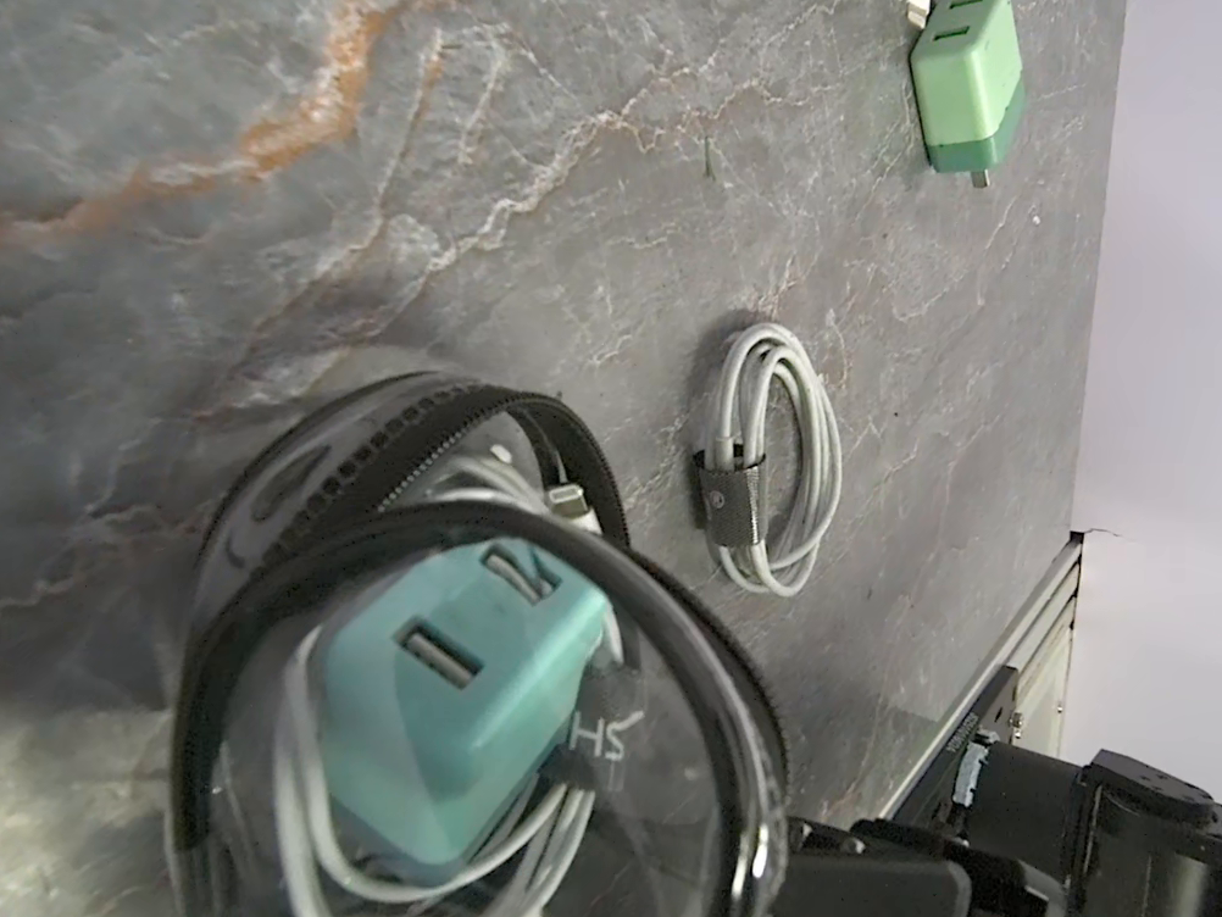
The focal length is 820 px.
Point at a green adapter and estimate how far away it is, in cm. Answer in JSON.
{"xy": [966, 54], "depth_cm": 28.0}
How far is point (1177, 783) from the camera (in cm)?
40.7
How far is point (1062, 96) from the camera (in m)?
0.46
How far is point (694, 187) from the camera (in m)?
0.20
